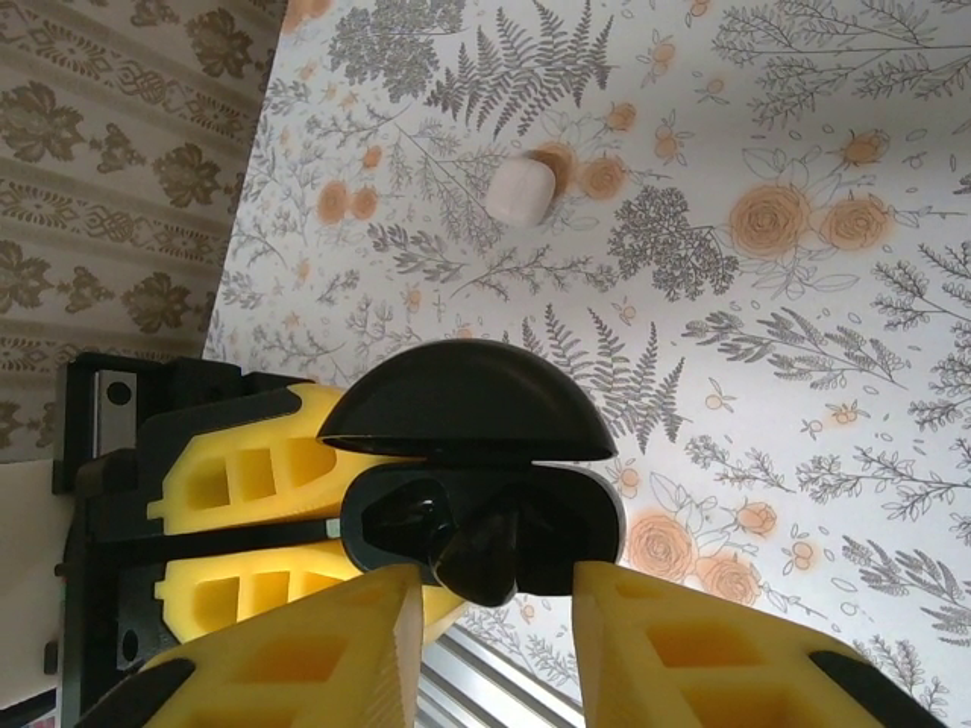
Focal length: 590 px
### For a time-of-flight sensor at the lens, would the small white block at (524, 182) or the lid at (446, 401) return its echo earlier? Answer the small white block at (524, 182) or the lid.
the lid

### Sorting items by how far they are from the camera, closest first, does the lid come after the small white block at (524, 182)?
no

